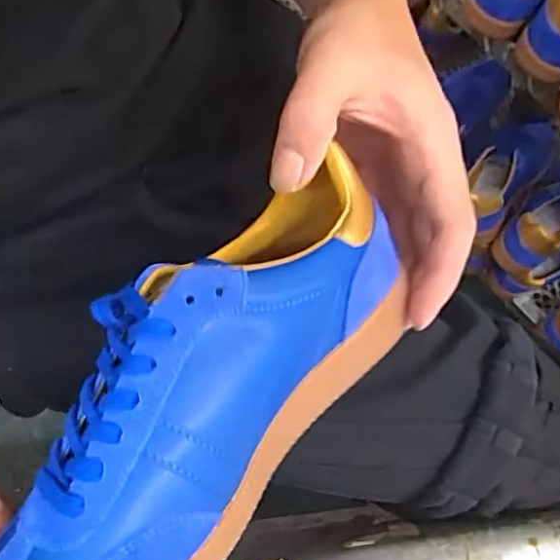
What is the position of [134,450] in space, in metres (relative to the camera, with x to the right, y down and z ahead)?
(-0.050, 0.059, 0.197)

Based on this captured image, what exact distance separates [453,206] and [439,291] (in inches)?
1.46

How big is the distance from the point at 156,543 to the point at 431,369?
252mm

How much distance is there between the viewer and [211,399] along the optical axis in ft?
0.70

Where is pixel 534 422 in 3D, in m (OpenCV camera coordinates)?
(0.158, 0.091, 0.384)

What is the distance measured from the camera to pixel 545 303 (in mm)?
1057

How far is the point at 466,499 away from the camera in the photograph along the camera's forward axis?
0.38 meters

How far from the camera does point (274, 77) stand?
462mm

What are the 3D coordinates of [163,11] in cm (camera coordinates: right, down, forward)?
(-6.7, -14.5, 36.2)

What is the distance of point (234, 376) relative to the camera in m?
0.22

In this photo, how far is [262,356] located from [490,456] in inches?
8.42

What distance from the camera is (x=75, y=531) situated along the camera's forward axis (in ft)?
0.61

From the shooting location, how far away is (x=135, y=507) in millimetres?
191

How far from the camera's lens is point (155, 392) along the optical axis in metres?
0.20

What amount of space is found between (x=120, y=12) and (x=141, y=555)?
27.0cm

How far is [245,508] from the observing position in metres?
0.22

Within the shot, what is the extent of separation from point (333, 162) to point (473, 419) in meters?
0.20
